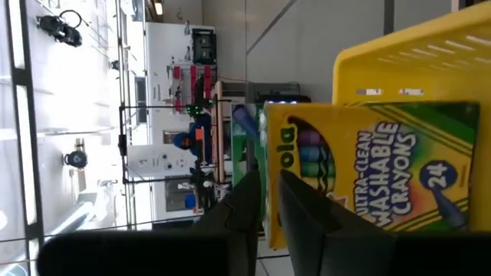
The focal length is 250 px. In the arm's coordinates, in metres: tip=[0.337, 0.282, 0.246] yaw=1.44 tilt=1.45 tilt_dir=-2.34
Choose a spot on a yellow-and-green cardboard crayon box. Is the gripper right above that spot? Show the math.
Yellow-and-green cardboard crayon box: at (368, 169)
Spot straight below the gripper: (406, 184)
Error right in the image ≈ -0.004 m
Error up in the image ≈ 0.008 m
Image right, in the arm's axes = (cos(yaw), sin(yaw)) = (cos(1.44), sin(1.44)) = (0.130, 0.991)
Image up, in the arm's axes = (-sin(yaw), cos(yaw)) = (-0.991, 0.130)
Move = error right · image right + error up · image up = -0.004 · (0.130, 0.991) + 0.008 · (-0.991, 0.130) = (-0.008, -0.003) m
Target = tip + move = (0.337, 0.282) + (-0.008, -0.003) = (0.329, 0.279) m
Length of the move = √((-0.008)² + (-0.003)²) = 0.009 m
Lined up (within 0.02 m)? 0.009 < 0.02, so yes
